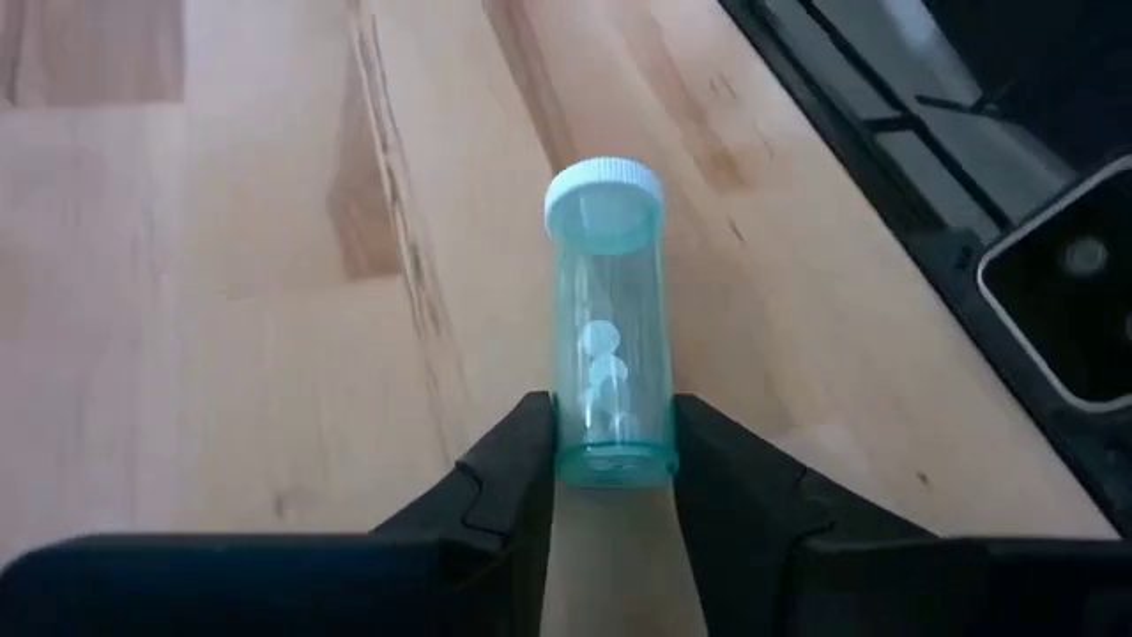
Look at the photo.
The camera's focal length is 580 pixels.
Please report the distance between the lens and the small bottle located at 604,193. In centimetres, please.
12
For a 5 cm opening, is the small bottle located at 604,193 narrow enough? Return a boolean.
True
